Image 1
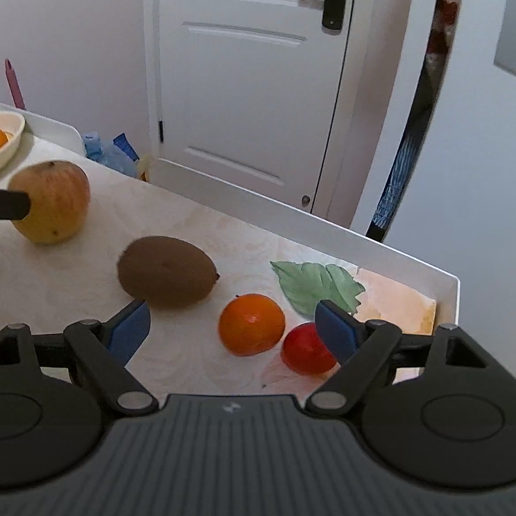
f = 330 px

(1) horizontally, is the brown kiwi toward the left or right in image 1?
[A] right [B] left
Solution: B
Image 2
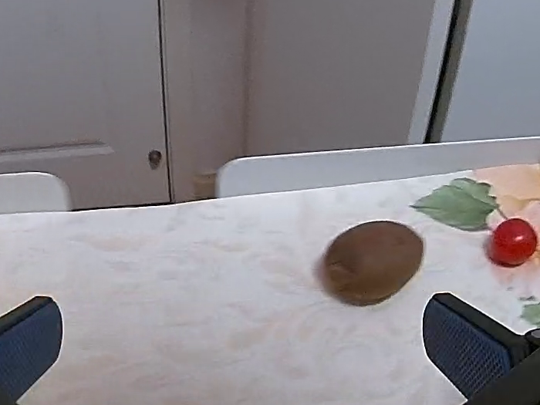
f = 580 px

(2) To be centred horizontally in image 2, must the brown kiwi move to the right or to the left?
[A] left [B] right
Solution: A
